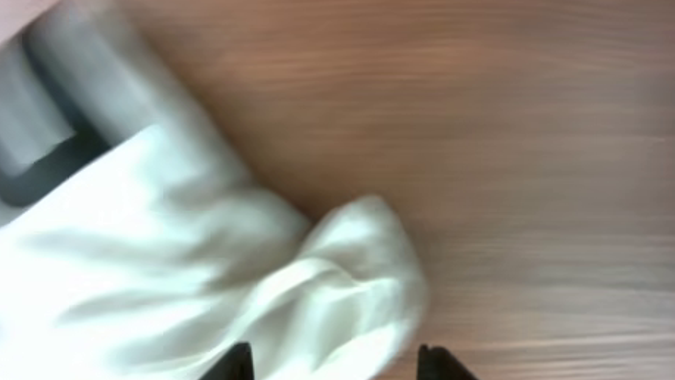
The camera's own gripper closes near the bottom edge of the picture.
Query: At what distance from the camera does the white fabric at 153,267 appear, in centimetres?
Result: 15 centimeters.
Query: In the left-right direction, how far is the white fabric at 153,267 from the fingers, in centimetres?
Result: 6 centimeters left.
